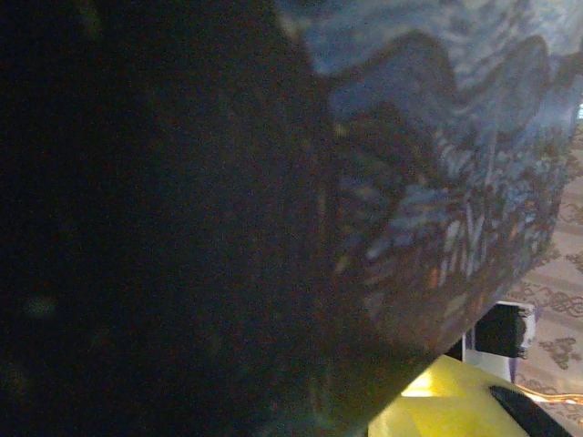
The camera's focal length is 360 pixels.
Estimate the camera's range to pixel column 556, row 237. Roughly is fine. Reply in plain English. It's 57 cm away.
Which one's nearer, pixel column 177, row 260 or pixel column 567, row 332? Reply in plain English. That would be pixel column 177, row 260.
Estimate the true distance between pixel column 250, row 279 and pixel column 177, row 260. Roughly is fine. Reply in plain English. That's roughly 1 cm.
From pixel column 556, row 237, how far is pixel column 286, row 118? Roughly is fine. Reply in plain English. Roughly 67 cm.
